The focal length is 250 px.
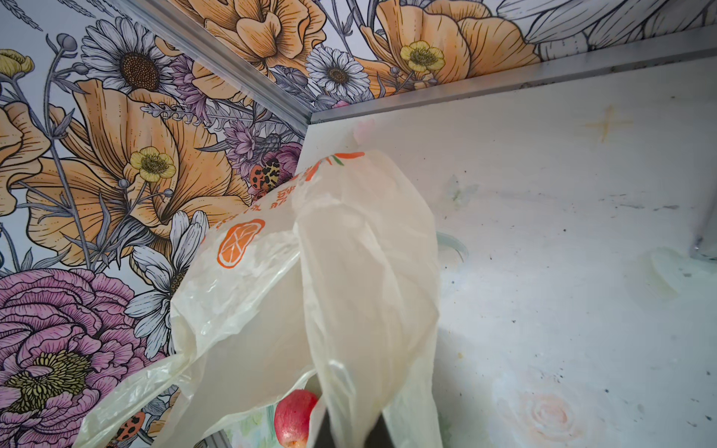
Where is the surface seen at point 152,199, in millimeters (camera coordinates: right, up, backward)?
(-373, 68, -470)

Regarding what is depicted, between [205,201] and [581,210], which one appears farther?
[205,201]

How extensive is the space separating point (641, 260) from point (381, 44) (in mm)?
380

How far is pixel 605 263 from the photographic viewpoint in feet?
0.751

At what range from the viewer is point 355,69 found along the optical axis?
1.428ft

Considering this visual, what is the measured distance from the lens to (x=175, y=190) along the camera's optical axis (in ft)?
1.619

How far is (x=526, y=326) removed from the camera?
257mm

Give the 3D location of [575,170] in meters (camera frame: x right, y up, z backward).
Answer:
(0.230, 0.064, -0.257)

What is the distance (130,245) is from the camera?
460 millimetres

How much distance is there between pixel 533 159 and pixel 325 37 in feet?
1.105

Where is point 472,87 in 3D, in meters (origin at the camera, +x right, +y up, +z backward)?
(0.174, 0.201, -0.360)

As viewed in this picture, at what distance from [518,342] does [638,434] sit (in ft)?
0.307

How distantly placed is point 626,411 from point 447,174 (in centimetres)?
27.3

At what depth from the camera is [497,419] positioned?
257 mm

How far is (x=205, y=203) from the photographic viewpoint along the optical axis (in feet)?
1.754

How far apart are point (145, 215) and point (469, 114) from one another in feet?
1.876

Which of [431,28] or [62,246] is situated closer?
[431,28]

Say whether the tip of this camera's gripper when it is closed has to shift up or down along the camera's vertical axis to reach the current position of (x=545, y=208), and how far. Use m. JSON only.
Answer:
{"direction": "up", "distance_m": 0.080}

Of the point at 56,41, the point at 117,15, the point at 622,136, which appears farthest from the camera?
the point at 117,15

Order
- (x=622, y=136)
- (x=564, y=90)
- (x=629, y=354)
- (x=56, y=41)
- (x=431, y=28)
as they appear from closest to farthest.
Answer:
(x=629, y=354) → (x=622, y=136) → (x=564, y=90) → (x=431, y=28) → (x=56, y=41)

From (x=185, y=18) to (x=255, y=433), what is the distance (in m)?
0.731

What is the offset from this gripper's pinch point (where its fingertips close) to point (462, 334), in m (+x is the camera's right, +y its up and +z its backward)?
(0.132, -0.056, -0.200)

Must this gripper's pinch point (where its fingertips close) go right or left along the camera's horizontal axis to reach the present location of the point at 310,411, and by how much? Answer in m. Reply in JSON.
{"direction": "left", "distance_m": 0.050}

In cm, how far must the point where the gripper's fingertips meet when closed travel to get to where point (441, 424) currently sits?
26.9

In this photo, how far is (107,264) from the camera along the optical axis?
442 millimetres

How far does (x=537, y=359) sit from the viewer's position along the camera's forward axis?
0.247 metres

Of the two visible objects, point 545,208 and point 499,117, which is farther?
point 499,117
